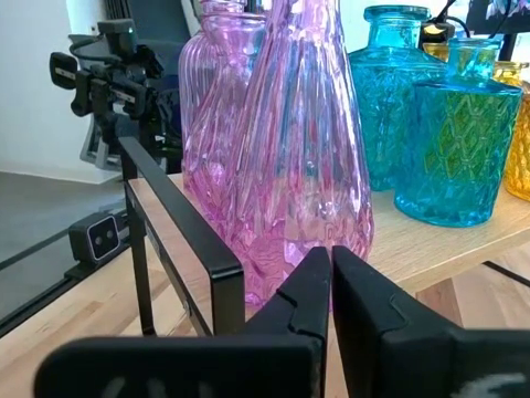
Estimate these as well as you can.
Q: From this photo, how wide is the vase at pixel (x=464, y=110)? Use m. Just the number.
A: 0.055
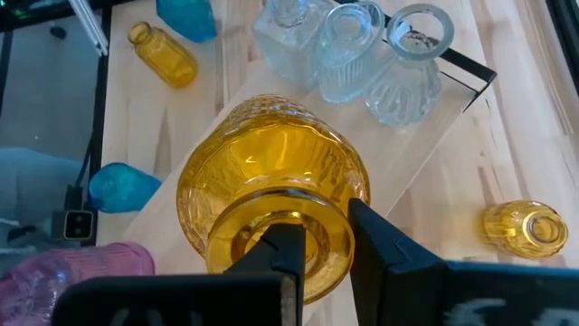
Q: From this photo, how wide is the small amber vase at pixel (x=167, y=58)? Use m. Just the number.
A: 0.057
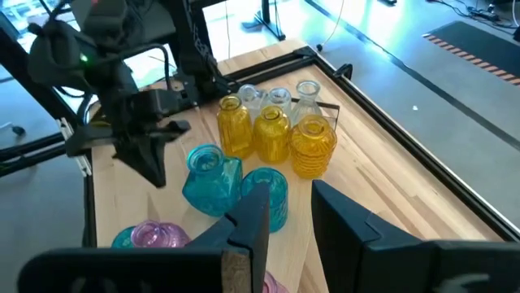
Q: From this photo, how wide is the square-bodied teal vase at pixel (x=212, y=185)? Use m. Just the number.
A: 0.069
